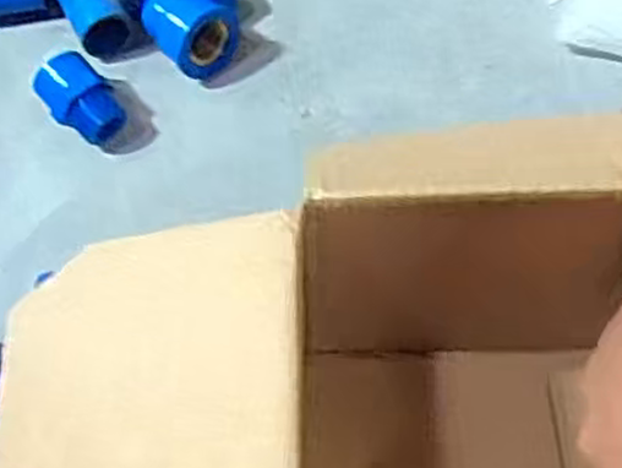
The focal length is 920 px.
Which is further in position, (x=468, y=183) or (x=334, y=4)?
(x=334, y=4)

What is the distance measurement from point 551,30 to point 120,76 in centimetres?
24.0

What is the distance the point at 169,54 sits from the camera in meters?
0.49

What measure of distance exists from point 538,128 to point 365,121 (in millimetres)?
134

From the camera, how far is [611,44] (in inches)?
19.39

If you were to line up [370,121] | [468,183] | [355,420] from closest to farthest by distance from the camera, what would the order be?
[468,183] → [355,420] → [370,121]

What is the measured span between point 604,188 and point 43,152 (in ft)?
0.98

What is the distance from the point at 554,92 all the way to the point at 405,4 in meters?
0.10

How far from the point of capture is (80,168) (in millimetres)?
475

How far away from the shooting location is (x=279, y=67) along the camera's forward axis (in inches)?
19.93

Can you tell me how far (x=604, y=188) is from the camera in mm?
308

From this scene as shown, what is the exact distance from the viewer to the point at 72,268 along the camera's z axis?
1.045 feet

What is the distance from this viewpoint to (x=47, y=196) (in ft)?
1.53

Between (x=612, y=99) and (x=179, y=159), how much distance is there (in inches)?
8.91

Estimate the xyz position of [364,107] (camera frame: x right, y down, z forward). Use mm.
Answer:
(29, -68, 491)

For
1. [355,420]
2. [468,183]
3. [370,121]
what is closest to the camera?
[468,183]

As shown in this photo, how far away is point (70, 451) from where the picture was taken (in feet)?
0.96

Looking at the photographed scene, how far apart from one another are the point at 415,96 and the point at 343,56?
0.05 meters

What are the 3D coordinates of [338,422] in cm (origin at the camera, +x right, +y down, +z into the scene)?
(1.1, 7.8, 38.8)

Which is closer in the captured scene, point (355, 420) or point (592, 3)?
point (355, 420)

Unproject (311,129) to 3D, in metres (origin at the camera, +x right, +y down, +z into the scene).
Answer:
(0.000, -0.056, 0.487)

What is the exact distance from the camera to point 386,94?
1.623 ft
